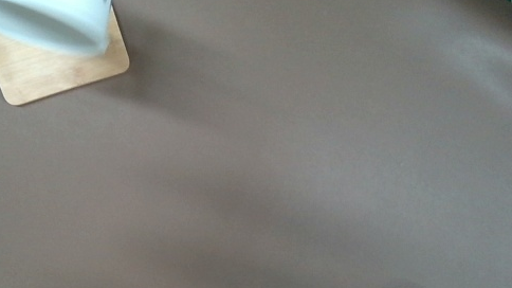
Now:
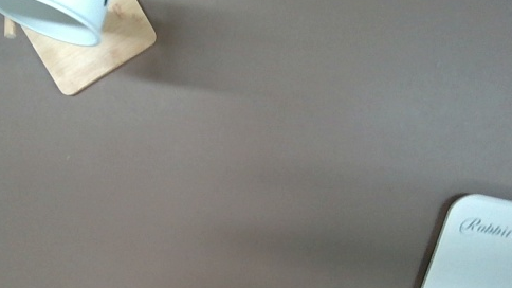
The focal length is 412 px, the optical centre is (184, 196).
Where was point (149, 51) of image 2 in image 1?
[118, 77]
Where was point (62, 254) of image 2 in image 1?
out of view
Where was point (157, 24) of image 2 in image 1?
[132, 52]
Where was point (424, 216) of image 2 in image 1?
out of view
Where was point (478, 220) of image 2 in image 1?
out of view
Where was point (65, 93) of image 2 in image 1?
[9, 102]
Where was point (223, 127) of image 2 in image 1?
[181, 179]
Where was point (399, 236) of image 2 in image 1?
out of view
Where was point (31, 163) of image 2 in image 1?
out of view
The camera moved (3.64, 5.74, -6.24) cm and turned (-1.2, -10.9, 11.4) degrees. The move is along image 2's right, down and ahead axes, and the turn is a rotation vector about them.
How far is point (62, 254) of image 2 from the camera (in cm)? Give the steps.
Match in image 1: out of view, so can't triangulate
Depth ≈ 65.3 cm
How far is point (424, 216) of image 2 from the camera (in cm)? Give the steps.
Match in image 1: out of view, so can't triangulate
Depth ≈ 60.6 cm
